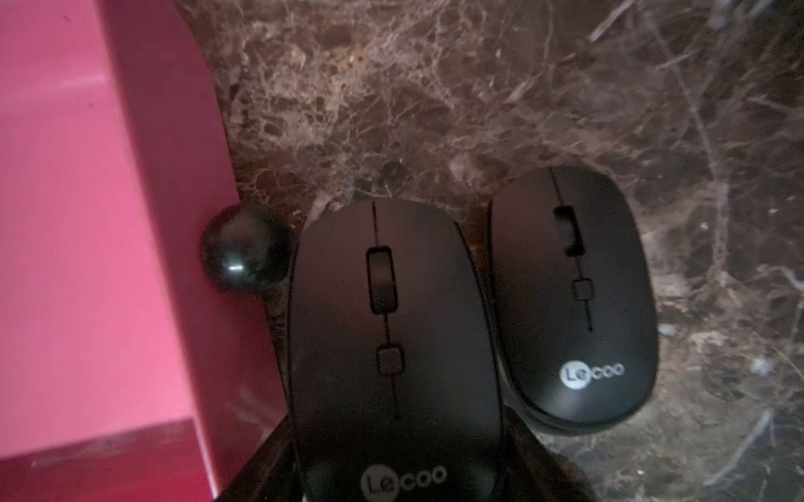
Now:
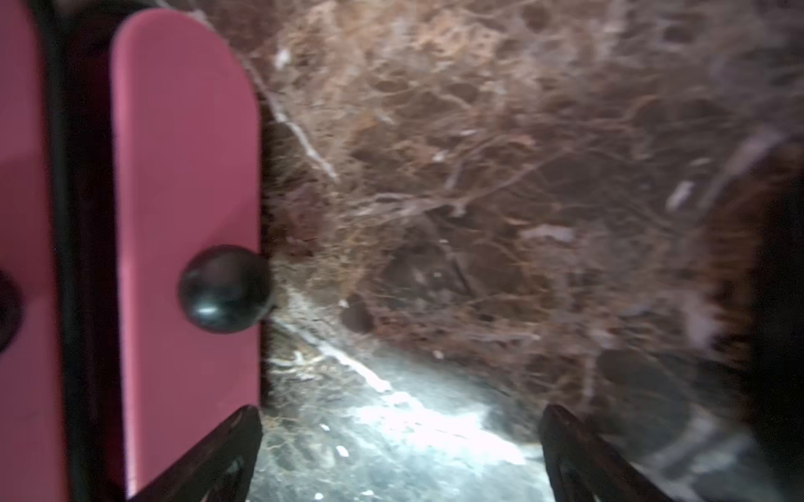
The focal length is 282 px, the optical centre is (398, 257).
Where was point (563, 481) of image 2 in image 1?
on the gripper
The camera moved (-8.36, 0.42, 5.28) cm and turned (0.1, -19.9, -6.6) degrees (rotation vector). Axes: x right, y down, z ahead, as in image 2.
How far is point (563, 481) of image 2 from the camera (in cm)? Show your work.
In image 1: it moves with the camera, so can't triangulate
Estimated depth ~ 8.3 cm
